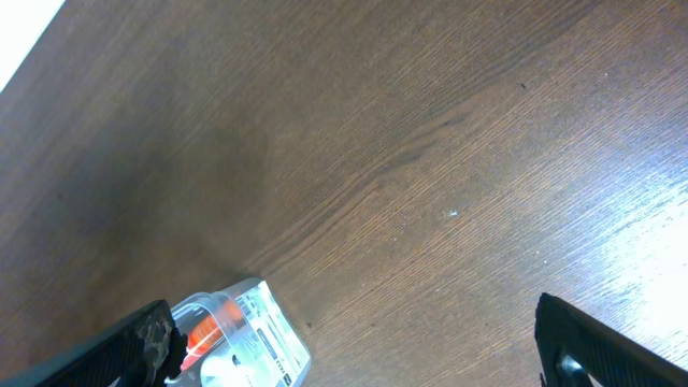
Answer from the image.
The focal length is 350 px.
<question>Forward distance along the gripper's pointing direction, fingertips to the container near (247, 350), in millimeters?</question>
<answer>135 millimeters.</answer>
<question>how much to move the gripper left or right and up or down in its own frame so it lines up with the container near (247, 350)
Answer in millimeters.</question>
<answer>Left: 78 millimeters, down: 168 millimeters.</answer>
